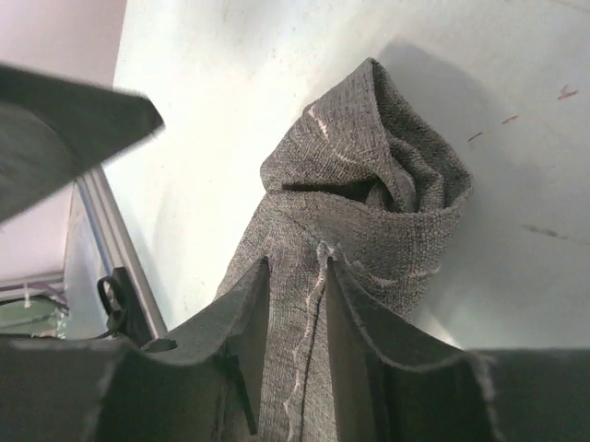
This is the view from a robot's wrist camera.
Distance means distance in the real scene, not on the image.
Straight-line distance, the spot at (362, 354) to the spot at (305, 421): 118 millimetres.
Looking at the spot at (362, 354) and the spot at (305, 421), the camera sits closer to the spot at (362, 354).
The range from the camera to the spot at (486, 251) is 123 millimetres.
